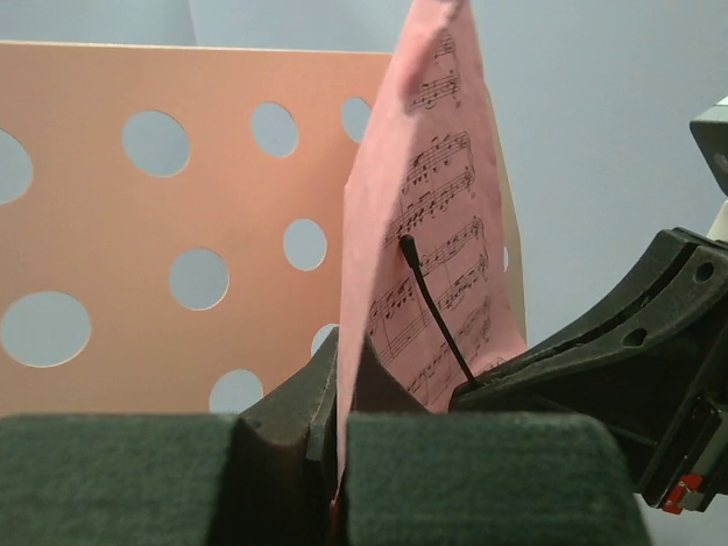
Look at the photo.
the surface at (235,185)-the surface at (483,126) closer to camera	the surface at (235,185)
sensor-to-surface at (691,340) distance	0.164 m
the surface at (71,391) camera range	0.122 m
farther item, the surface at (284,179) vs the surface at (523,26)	the surface at (523,26)
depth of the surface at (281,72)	0.165 m
